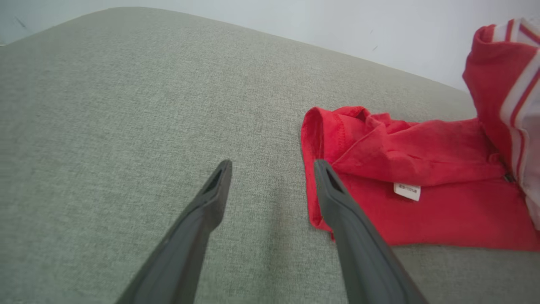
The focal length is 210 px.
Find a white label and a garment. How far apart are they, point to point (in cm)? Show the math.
White label: at (407, 190), depth ≈ 15.5 cm
Garment: at (436, 154), depth ≈ 16.3 cm
Offset across the image ≈ 4.0 cm
Depth offset = 16.3 − 15.5 = 0.8 cm
Total distance = √(offset across the image² + depth offset²) = √(4.0² + 0.8²) = 4.1 cm
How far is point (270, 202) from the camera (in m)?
0.142
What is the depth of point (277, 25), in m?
0.526
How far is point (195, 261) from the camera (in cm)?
6.6
